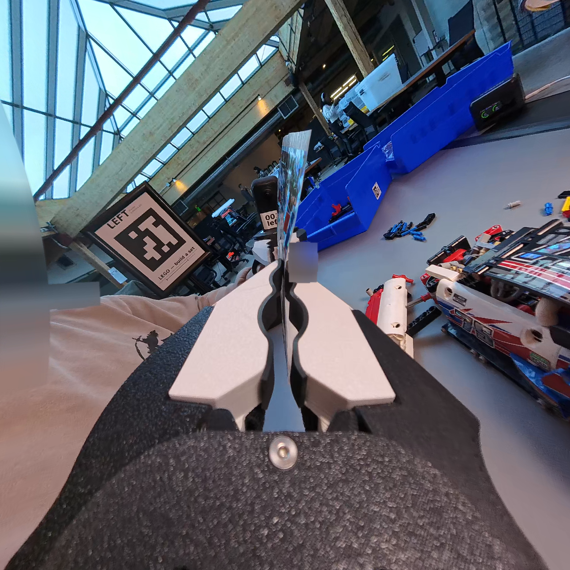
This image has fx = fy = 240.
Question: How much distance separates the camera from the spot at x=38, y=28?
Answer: 389cm.

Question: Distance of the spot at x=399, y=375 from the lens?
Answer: 7cm.

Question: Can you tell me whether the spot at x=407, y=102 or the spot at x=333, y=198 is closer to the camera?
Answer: The spot at x=333, y=198.

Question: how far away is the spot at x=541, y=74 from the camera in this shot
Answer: 234cm.

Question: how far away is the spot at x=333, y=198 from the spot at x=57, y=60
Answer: 675cm.

